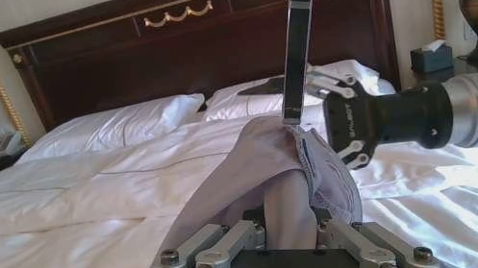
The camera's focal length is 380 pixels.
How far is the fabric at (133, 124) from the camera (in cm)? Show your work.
Actual size ≈ 78.2 cm
Edges: (31, 147), (197, 110)
Apparent size = √((197 − 31)² + (147 − 110)²) = 170 px
Depth = focal length × actual size ÷ apparent size = 380 × 78.2 ÷ 170 = 174.8 cm
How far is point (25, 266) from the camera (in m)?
0.865
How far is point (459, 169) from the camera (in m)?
0.750
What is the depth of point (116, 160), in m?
1.200
